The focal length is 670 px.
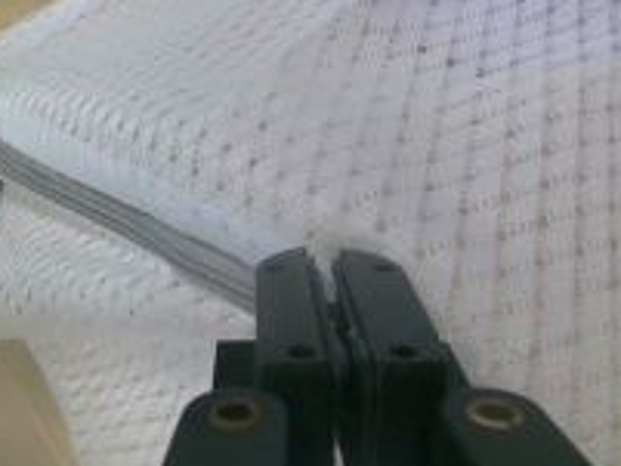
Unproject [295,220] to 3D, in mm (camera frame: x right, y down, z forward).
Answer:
(-3, -2, 130)

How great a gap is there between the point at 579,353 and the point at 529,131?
0.182ft

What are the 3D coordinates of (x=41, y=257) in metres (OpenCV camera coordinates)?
(-0.072, 0.007, 0.174)

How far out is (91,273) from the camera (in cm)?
16.9

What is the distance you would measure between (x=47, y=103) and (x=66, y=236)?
0.034m

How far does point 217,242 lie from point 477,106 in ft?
0.215

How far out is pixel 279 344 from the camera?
80 millimetres

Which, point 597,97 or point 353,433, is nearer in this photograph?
point 353,433

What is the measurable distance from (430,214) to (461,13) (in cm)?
6.5

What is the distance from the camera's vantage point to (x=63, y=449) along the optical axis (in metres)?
0.222

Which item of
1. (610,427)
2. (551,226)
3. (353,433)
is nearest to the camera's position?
(353,433)

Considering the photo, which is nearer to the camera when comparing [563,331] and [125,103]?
[563,331]

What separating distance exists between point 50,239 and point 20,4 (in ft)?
0.967

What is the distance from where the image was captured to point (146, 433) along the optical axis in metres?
0.175

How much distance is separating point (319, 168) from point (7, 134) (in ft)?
0.283

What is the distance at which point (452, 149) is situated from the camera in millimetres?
149

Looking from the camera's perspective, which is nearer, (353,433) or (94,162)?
(353,433)

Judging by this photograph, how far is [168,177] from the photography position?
0.480 ft

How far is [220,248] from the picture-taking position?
0.444 ft

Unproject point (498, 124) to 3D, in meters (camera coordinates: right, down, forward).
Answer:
(0.040, -0.023, 0.149)

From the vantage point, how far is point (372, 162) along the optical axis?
14.1 cm

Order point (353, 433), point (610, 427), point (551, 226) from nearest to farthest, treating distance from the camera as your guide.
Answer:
point (353, 433)
point (610, 427)
point (551, 226)

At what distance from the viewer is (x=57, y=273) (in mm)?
172
